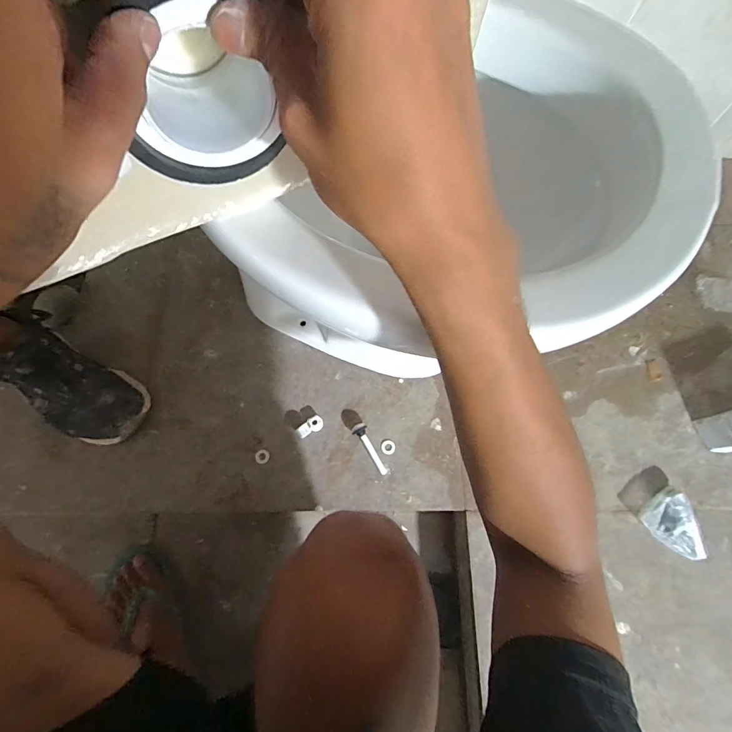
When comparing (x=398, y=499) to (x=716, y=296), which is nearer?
(x=398, y=499)

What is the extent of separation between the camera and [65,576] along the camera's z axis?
340mm

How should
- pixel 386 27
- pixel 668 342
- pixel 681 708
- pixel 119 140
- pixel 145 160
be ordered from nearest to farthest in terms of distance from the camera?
1. pixel 386 27
2. pixel 119 140
3. pixel 145 160
4. pixel 681 708
5. pixel 668 342

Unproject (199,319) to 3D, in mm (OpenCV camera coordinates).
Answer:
(-282, -79, 642)

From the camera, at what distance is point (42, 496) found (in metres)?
0.554

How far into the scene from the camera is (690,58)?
59.3cm

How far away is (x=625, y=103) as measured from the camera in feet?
1.023

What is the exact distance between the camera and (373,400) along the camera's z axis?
1.984ft

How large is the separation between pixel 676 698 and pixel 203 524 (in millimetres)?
702

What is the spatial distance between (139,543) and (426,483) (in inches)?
18.82

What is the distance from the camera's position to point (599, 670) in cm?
21.1

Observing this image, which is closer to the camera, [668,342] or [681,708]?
[681,708]

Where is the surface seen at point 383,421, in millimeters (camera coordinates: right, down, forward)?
(27, 87, 595)

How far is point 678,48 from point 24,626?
1.066 metres

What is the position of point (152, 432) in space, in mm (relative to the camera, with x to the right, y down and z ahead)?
(-328, 102, 581)

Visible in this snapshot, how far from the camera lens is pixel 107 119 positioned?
0.123 metres

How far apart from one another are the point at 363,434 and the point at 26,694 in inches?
16.22

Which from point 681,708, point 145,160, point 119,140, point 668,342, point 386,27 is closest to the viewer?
point 386,27

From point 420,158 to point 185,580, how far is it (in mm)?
696

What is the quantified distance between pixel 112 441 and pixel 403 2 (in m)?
0.640

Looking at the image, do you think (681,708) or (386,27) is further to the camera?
(681,708)

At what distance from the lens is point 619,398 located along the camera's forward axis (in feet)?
1.937

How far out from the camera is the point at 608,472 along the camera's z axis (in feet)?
1.846
